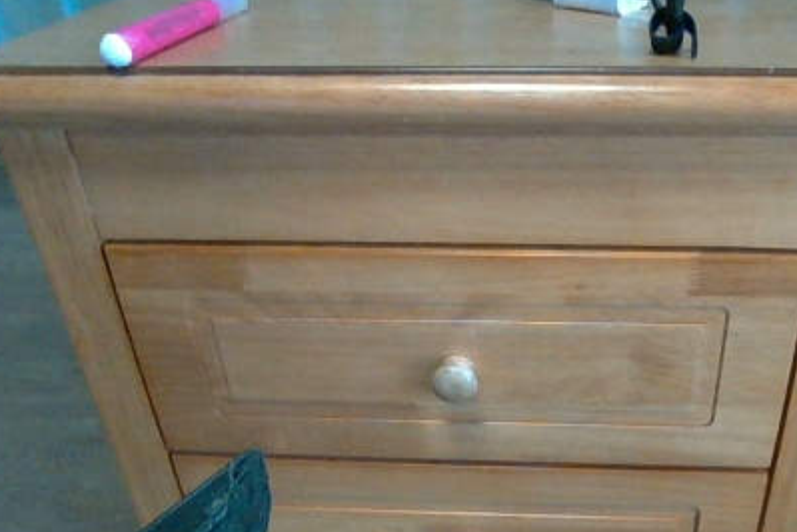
Question: How far is the drawer at <276, 371> from where the picture was taken? (Unit: cm)
Answer: 49.4

Question: The drawer at <276, 371>: left or right of the hand?
Answer: left

